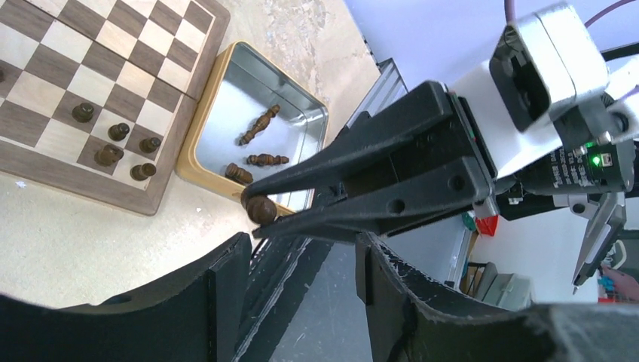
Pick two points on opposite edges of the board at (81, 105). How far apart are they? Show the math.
True span ≈ 14.7 cm
Edges: (56, 187), (101, 43)
Span in pixels = √((101 − 56)² + (187 − 43)²) = 151 px
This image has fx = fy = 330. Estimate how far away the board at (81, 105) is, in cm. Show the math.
Depth = focal length × true span ÷ span in pixels = 330 × 14.7 ÷ 151 = 32.1 cm
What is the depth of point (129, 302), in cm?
6.8
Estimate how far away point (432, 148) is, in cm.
18.0
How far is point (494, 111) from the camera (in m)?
0.17
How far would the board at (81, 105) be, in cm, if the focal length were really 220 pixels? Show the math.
Depth = focal length × true span ÷ span in pixels = 220 × 14.7 ÷ 151 = 21.4 cm
